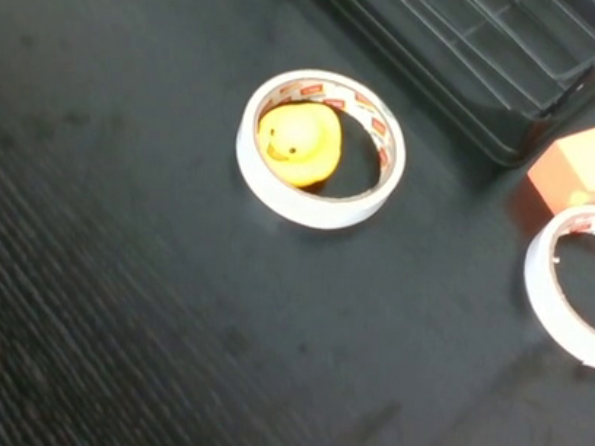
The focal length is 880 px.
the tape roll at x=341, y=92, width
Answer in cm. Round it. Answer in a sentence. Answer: It measures about 9 cm.
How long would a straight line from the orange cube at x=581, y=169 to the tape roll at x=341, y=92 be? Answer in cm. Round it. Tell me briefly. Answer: 14 cm
